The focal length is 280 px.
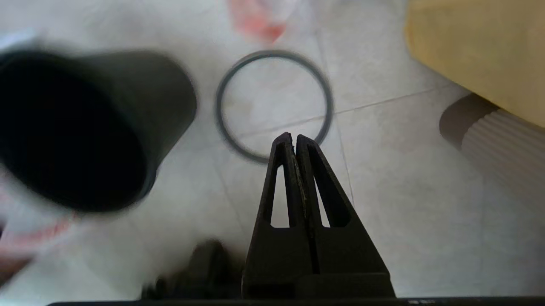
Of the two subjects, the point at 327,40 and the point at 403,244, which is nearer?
the point at 327,40

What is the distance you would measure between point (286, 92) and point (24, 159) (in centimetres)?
46.5

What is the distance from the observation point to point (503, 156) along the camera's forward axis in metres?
0.42

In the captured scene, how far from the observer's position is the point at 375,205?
0.69 metres

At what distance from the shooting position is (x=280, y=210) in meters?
0.72

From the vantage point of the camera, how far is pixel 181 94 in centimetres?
53.8

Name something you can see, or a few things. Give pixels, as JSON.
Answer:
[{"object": "ring", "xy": [272, 53]}]

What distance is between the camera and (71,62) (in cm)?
33.5

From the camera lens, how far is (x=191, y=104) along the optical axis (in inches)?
23.15

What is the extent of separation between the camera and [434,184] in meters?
0.65

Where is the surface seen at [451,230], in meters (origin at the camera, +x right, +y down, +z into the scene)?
(0.463, 0.201, 0.696)

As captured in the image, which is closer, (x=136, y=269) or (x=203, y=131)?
(x=203, y=131)

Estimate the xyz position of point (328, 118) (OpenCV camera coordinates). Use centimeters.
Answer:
(12.5, -7.5, 60.6)

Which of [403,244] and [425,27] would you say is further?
[403,244]

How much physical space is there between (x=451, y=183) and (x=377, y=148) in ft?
0.68

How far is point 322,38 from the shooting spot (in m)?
0.54

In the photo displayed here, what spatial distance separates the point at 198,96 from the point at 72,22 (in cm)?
30.2

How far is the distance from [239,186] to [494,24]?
56.9 cm
